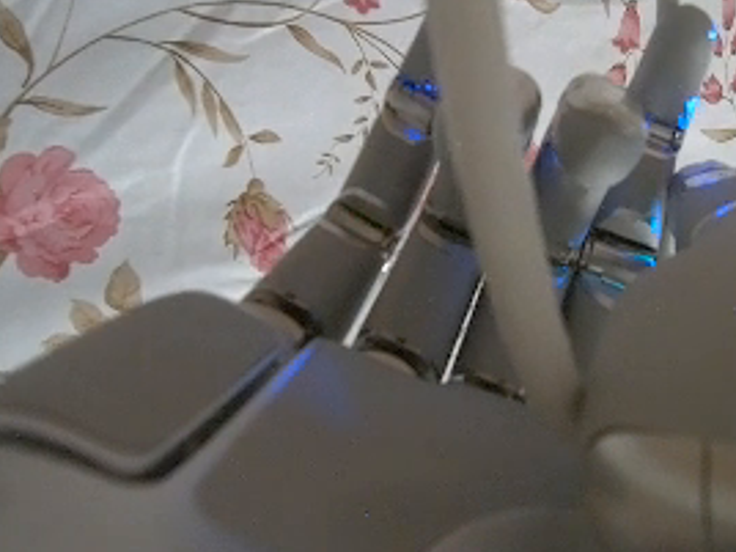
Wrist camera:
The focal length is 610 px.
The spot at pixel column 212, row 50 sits 33.9cm from the camera.
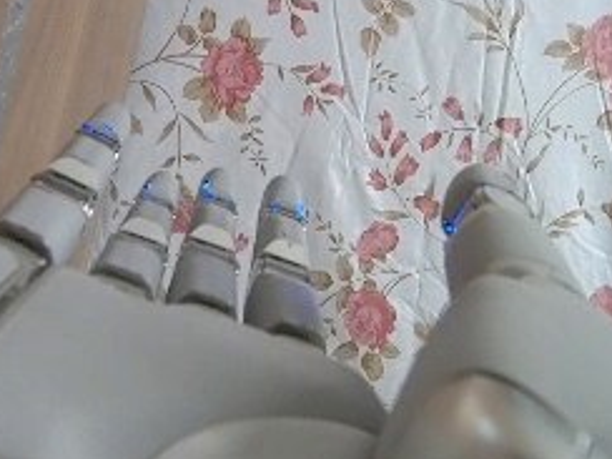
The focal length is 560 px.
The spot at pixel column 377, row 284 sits 53.5cm from the camera.
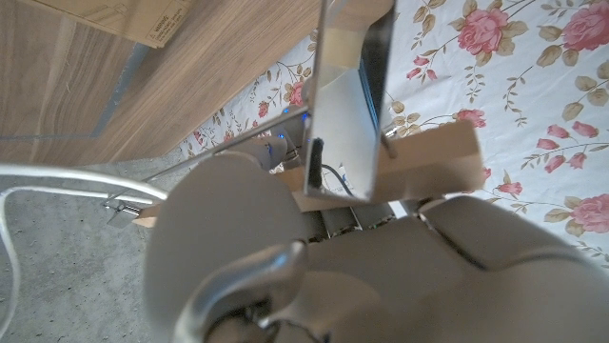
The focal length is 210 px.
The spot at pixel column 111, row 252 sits 65.5cm from the camera.
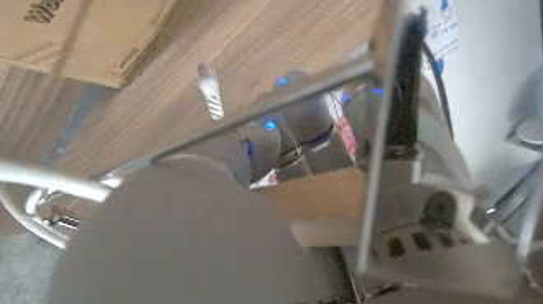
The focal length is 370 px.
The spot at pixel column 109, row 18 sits 23.8cm from the camera.
